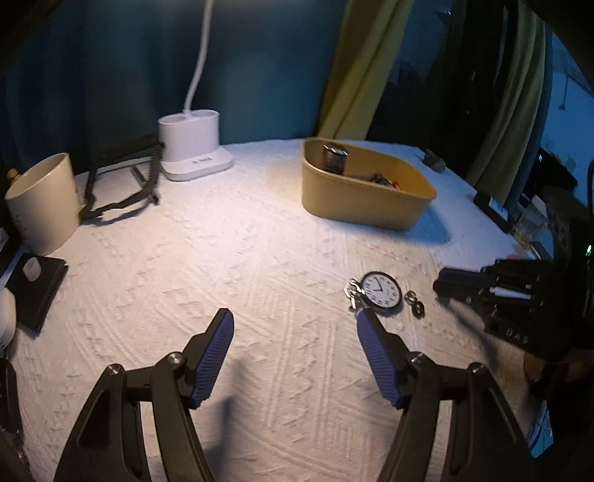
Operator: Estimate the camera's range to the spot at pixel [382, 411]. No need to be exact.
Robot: About 12 cm.
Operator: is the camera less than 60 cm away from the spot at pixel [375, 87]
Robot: Yes
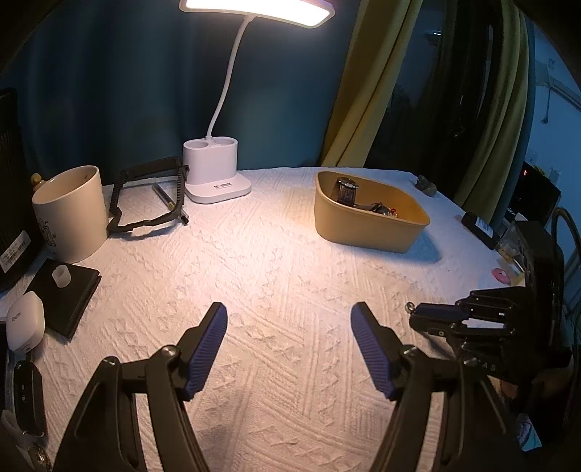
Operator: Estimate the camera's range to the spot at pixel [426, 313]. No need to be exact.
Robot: About 18 cm.
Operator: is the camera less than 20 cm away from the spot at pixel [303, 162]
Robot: No
